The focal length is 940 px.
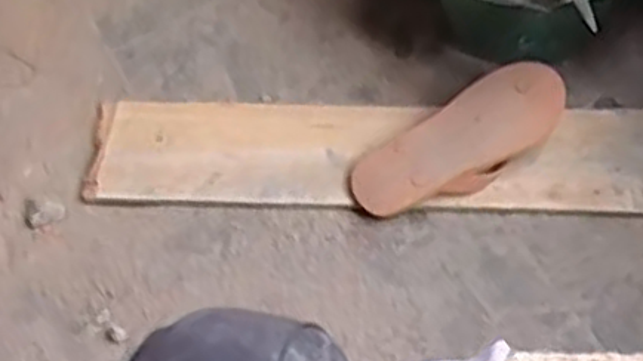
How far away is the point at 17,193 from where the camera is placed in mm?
971

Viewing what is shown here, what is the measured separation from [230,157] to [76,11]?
0.320m

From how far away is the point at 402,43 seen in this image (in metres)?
1.025

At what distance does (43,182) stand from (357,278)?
34.3 centimetres

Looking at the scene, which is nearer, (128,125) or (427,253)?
(427,253)

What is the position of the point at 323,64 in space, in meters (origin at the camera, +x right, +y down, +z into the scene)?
(0.003, -0.128, 1.034)

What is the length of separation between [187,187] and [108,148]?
10.2 cm

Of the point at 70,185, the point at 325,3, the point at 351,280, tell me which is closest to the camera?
the point at 351,280

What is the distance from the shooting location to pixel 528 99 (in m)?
0.893

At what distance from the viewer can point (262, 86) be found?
102.8 cm

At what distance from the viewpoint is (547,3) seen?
845mm

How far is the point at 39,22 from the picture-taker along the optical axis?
113.4 centimetres

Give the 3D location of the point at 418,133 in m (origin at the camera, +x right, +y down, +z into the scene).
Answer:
(0.095, -0.046, 0.914)

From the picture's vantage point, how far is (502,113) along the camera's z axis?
0.897 metres

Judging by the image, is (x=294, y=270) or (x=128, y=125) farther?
(x=128, y=125)

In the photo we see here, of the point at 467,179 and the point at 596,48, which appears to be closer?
the point at 467,179

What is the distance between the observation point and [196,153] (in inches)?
38.04

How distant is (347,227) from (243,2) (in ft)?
1.130

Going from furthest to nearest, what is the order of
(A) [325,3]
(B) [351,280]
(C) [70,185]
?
1. (A) [325,3]
2. (C) [70,185]
3. (B) [351,280]

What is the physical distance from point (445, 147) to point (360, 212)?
0.103 m

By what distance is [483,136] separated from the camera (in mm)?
895

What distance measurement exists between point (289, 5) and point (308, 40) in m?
0.060

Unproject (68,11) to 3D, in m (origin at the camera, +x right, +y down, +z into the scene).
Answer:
(-0.301, -0.203, 1.141)
